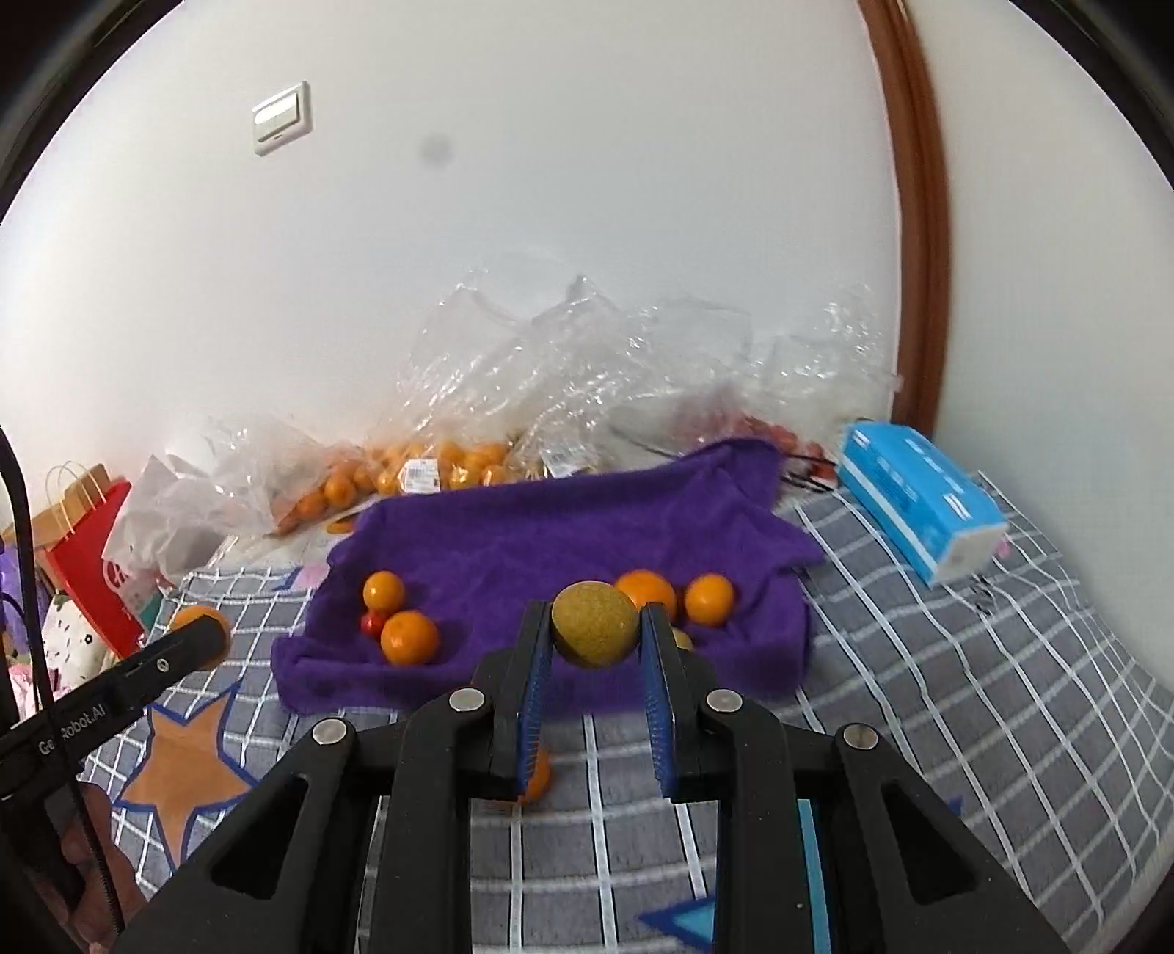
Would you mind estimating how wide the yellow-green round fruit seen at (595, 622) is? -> 2.1 cm.
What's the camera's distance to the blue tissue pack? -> 27.4 cm.
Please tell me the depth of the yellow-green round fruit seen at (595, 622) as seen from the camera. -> 10.7 cm.
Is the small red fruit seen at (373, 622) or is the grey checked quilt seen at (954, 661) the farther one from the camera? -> The small red fruit.
